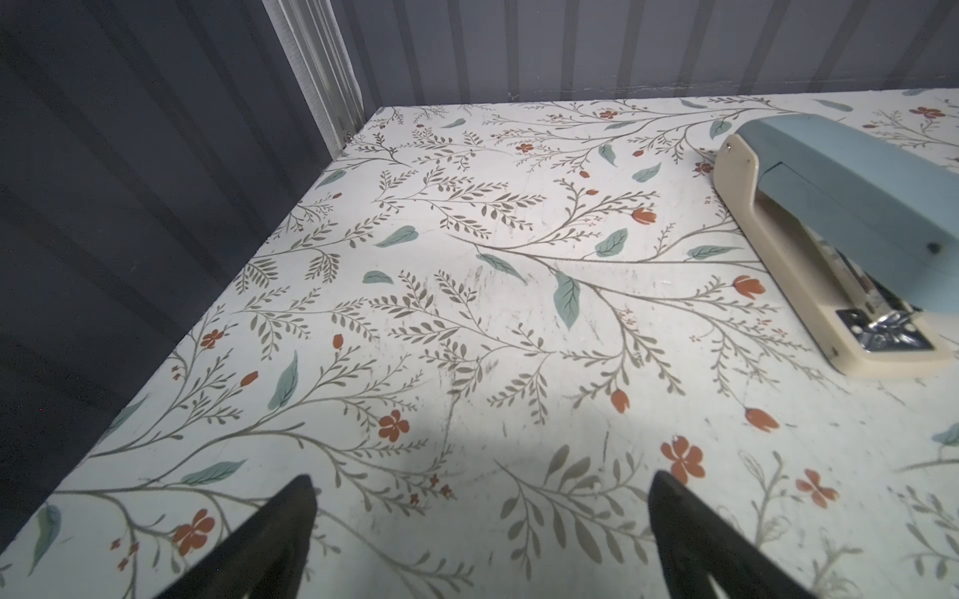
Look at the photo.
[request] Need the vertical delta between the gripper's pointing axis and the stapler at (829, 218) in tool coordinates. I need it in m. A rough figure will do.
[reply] up by 0.05 m
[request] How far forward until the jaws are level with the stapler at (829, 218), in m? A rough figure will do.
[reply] 0.09 m
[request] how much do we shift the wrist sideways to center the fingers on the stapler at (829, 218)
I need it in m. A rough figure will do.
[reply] right by 0.16 m
